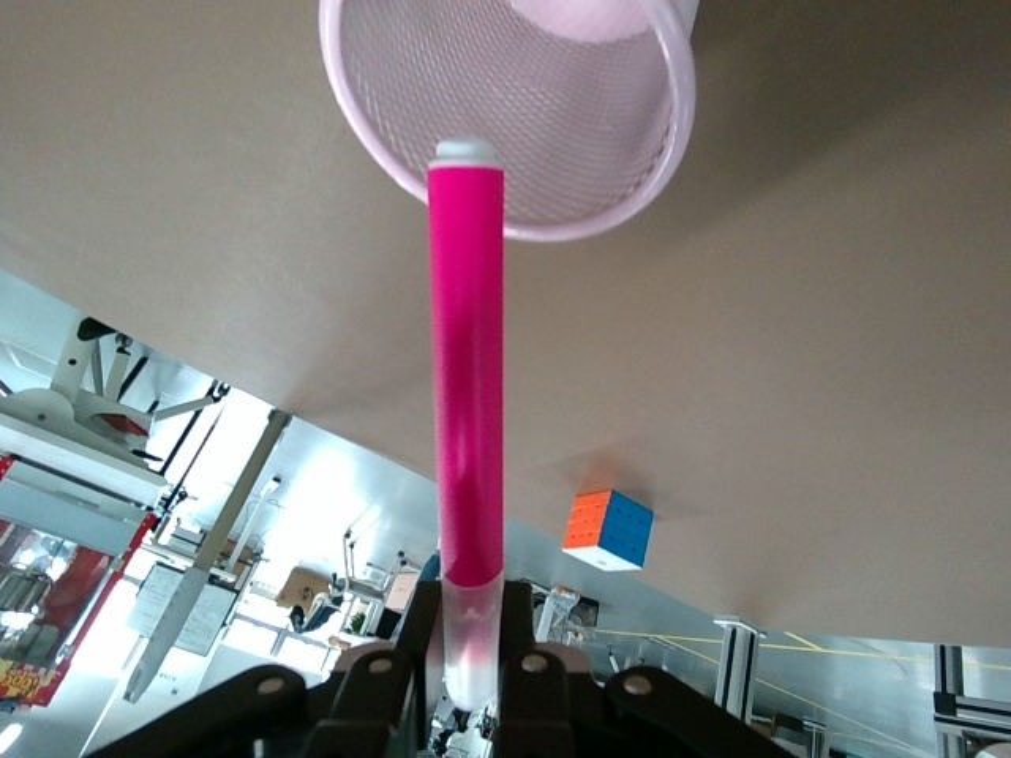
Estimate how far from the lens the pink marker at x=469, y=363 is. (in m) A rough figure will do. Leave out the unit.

0.12

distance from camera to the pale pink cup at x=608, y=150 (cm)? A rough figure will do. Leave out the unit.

17

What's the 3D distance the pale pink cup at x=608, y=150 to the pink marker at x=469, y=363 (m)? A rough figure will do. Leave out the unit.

0.09

